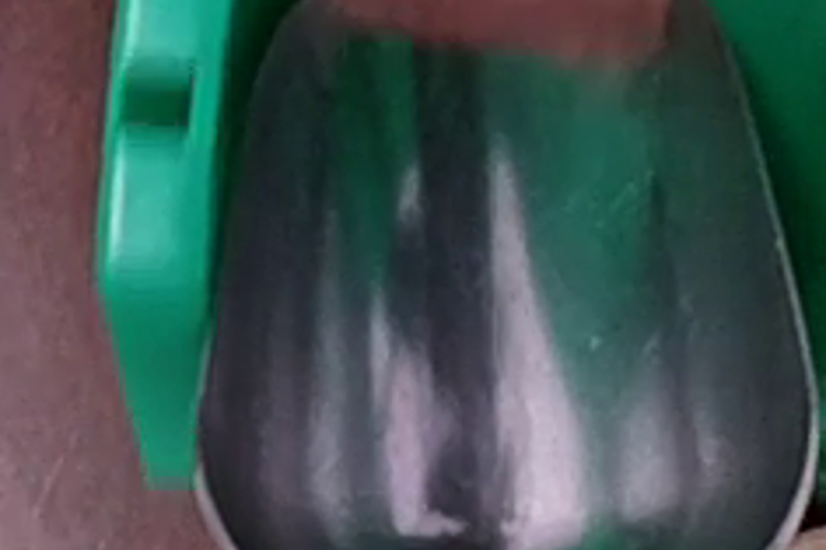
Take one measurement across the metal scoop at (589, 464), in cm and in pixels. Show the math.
Real size ≈ 5.5 cm
Endpoints: (201, 464), (813, 464)
Apparent size = 813 - 201 = 612 px
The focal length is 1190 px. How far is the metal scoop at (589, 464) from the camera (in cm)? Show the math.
Distance = focal length × real size / apparent size = 1190 × 5.5 / 612 = 10.7 cm
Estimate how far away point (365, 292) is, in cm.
10.7
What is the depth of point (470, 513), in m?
0.097
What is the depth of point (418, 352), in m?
0.104
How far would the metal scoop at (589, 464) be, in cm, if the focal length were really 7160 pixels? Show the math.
Distance = focal length × real size / apparent size = 7160 × 5.5 / 612 = 64.3 cm
